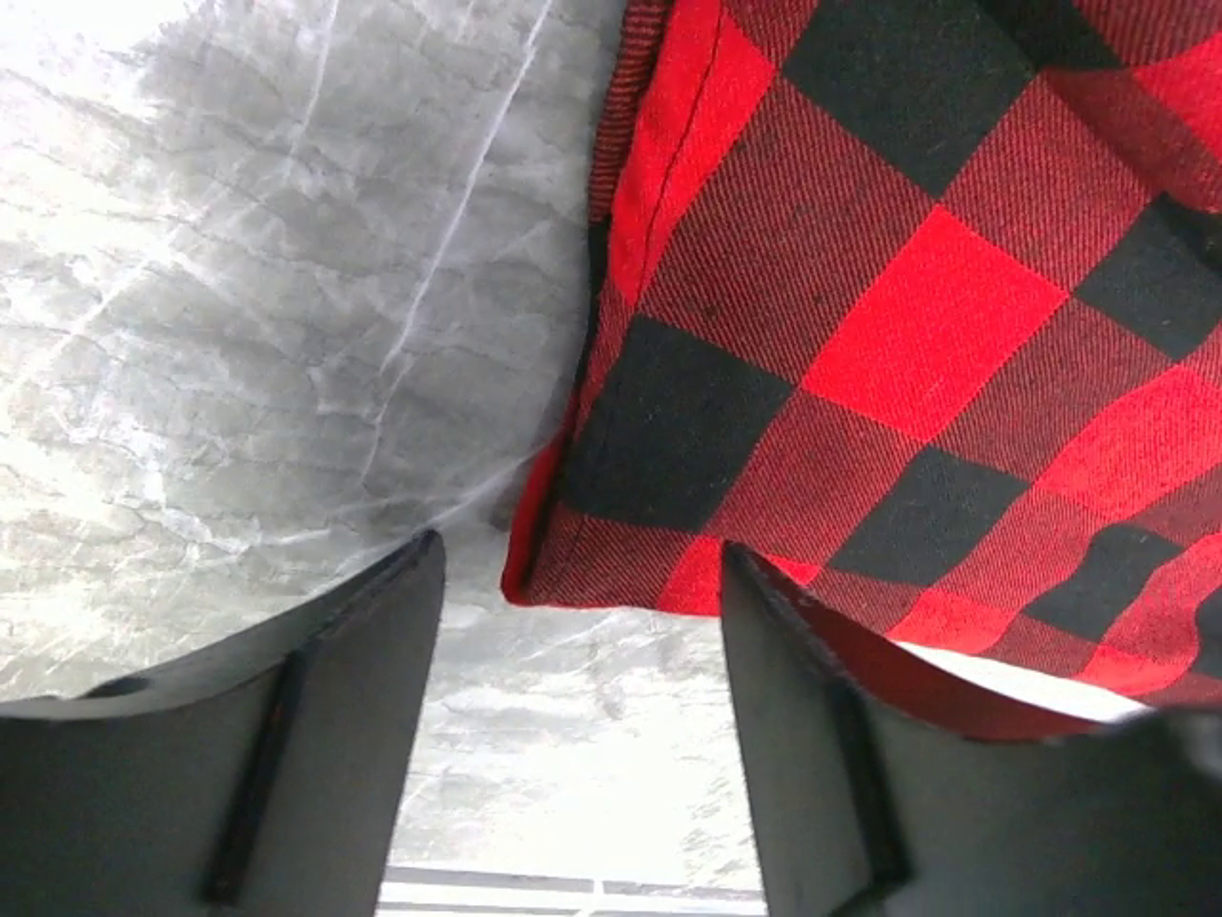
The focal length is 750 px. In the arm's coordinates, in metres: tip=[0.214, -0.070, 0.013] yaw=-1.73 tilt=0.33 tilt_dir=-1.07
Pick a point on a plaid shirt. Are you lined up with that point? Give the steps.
Plaid shirt: at (905, 348)
Where the gripper would land: (575, 541)
Error right in the image: about 0.064 m
Error up in the image: about 0.037 m
Image right, in the arm's axes = (cos(yaw), sin(yaw)) = (cos(-1.73), sin(-1.73)) = (-0.159, -0.987)
Image up, in the arm's axes = (-sin(yaw), cos(yaw)) = (0.987, -0.159)
Move = error right * image right + error up * image up = 0.064 * (-0.159, -0.987) + 0.037 * (0.987, -0.159) = (0.026, -0.069) m
Target = tip + move = (0.214, -0.070) + (0.026, -0.069) = (0.240, -0.139) m
Distance to move = sqrt(0.026^2 + (-0.069)^2) = 0.074 m
Lined up (within 0.02 m)? 0.074 >= 0.02, so no
